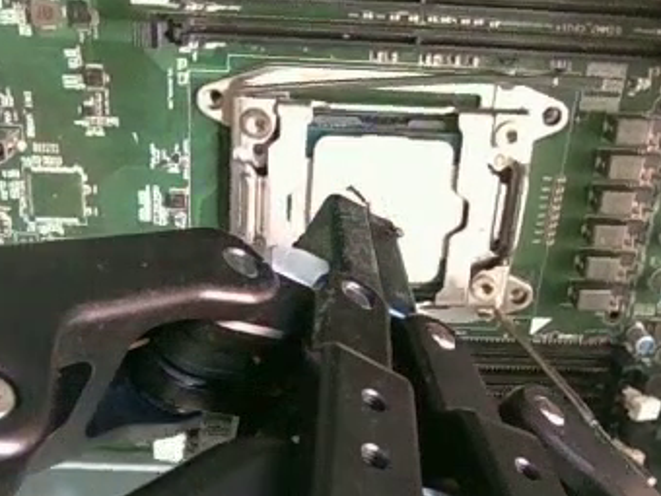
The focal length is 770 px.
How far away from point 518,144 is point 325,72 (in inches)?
2.28

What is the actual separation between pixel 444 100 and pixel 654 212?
0.246 feet

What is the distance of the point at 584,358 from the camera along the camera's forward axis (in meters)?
0.251

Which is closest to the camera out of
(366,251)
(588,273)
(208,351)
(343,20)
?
(208,351)

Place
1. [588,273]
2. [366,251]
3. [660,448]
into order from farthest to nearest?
[660,448], [588,273], [366,251]

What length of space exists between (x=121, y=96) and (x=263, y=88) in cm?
4.0

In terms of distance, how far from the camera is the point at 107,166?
0.220 m

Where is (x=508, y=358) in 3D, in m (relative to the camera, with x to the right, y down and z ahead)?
(0.057, 0.036, 0.250)

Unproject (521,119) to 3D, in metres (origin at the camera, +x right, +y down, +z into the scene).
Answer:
(0.053, -0.035, 0.218)

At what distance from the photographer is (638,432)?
0.807 feet

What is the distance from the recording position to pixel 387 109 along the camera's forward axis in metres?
0.212

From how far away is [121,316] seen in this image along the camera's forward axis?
9.1cm

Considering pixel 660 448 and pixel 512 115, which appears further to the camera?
pixel 660 448

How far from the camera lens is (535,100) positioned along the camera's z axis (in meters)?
0.219

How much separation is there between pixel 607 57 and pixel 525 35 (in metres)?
0.023

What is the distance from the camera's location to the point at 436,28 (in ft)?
0.687

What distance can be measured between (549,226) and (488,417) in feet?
0.452

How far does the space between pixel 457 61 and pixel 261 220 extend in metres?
0.070

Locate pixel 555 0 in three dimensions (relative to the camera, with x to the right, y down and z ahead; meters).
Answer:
(0.059, -0.065, 0.207)

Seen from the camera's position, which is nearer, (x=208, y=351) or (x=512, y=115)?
(x=208, y=351)

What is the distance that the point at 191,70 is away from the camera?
21.2 cm

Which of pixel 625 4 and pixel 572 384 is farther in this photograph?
pixel 572 384

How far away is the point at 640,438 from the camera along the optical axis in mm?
248
